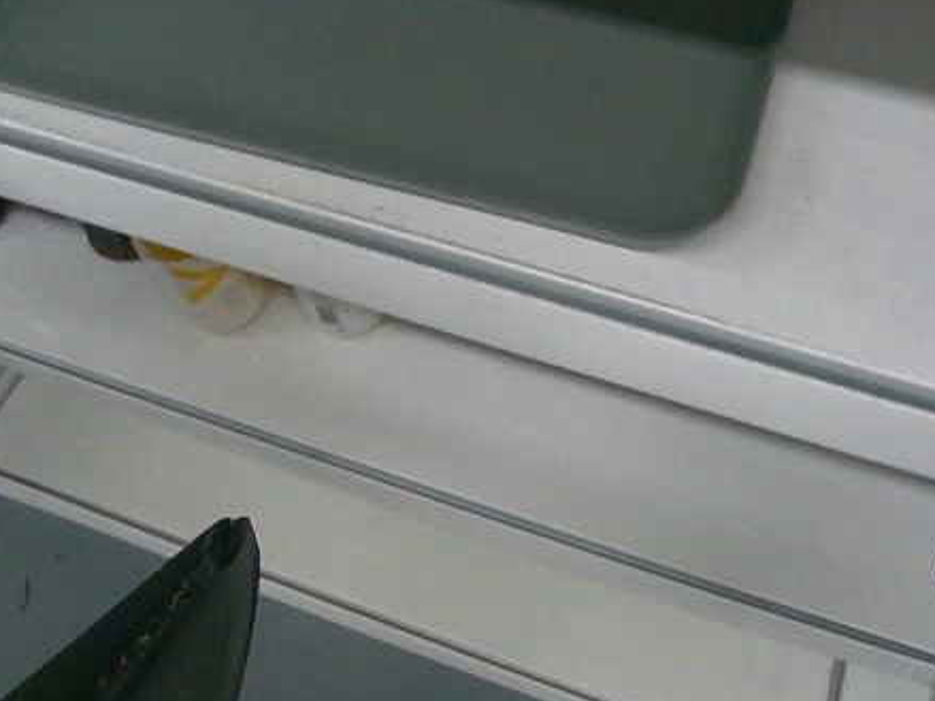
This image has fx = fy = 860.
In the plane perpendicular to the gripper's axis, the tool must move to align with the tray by 68 mm to the left and 10 mm up.
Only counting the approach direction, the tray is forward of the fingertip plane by 329 mm.
